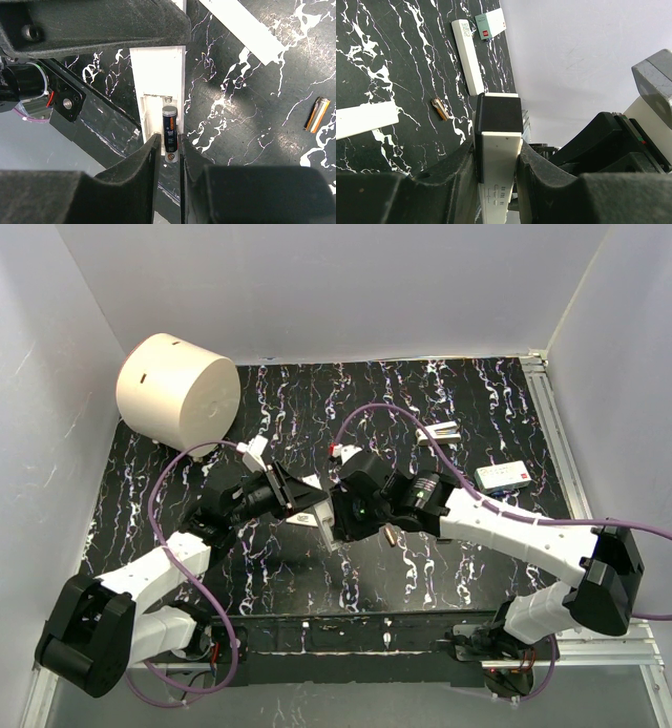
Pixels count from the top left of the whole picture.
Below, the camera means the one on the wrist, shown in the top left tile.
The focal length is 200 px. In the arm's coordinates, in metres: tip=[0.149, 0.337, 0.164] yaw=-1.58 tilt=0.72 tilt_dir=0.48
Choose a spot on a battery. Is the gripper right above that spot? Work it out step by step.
Battery: at (170, 133)
Spot straight below the gripper: (168, 137)
Offset right in the picture ≈ 0.005 m
Offset up in the picture ≈ 0.007 m
Picture right, in the arm's axes = (cos(yaw), sin(yaw)) = (cos(-1.58), sin(-1.58)) = (-0.009, -1.000)
Picture up, in the arm's axes = (-sin(yaw), cos(yaw)) = (1.000, -0.009)
Move = offset right * picture right + offset up * picture up = 0.005 * (-0.009, -1.000) + 0.007 * (1.000, -0.009) = (0.007, -0.005) m
Target = tip + move = (0.149, 0.337) + (0.007, -0.005) = (0.156, 0.332) m
Distance to move = sqrt(0.007^2 + (-0.005)^2) = 0.009 m
Lined up (within 0.02 m)? 0.009 < 0.02, so yes
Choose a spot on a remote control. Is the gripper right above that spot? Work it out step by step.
Remote control: at (160, 75)
Spot straight below the gripper: (168, 137)
Offset right in the picture ≈ 0.006 m, after correcting for the viewing angle (in raw pixels, the point is left of the landing spot)
Offset up in the picture ≈ 0.047 m
Picture right, in the arm's axes = (cos(yaw), sin(yaw)) = (cos(-1.58), sin(-1.58)) = (-0.009, -1.000)
Picture up, in the arm's axes = (-sin(yaw), cos(yaw)) = (1.000, -0.009)
Move = offset right * picture right + offset up * picture up = 0.006 * (-0.009, -1.000) + 0.047 * (1.000, -0.009) = (0.047, -0.006) m
Target = tip + move = (0.149, 0.337) + (0.047, -0.006) = (0.196, 0.331) m
Distance to move = sqrt(0.047^2 + (-0.006)^2) = 0.047 m
Lined up (within 0.02 m)? 0.047 >= 0.02, so no
